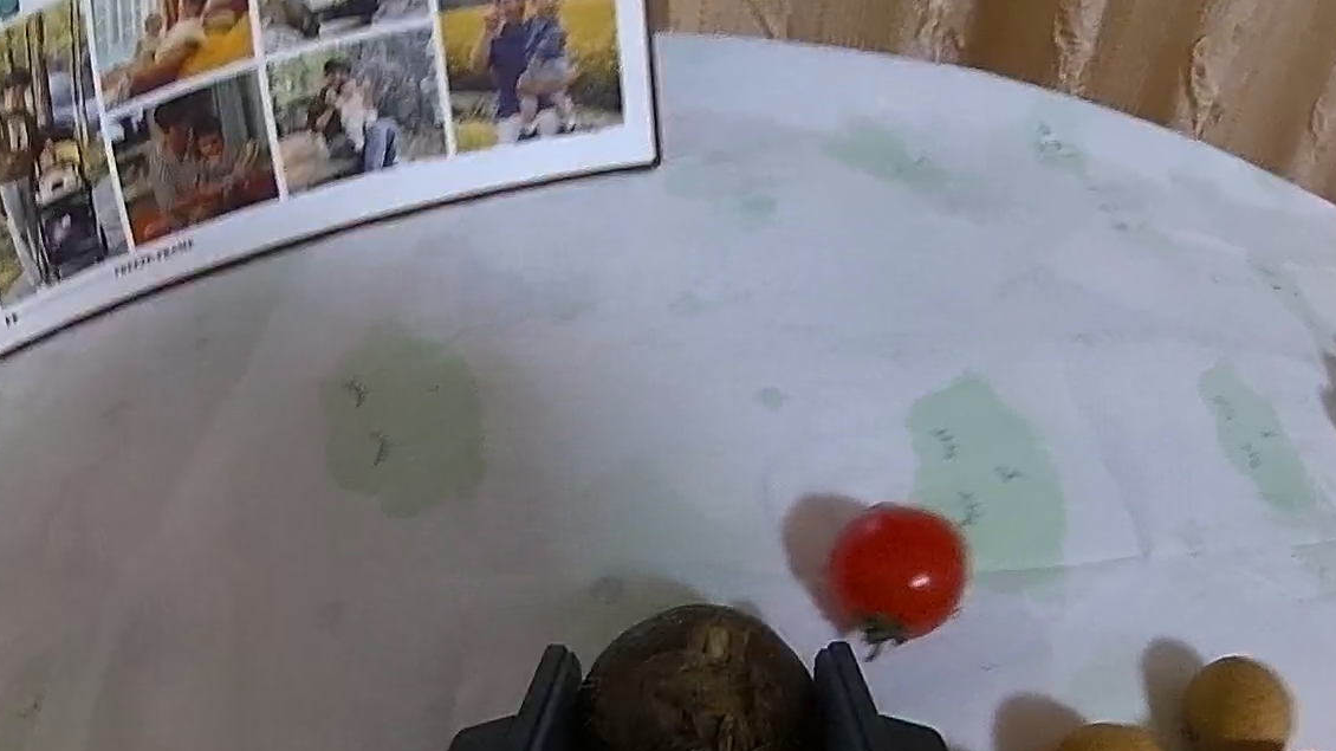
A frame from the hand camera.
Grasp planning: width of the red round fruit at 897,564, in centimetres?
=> 2.9
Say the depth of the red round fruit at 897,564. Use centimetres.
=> 13.7
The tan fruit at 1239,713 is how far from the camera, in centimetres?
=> 11.9
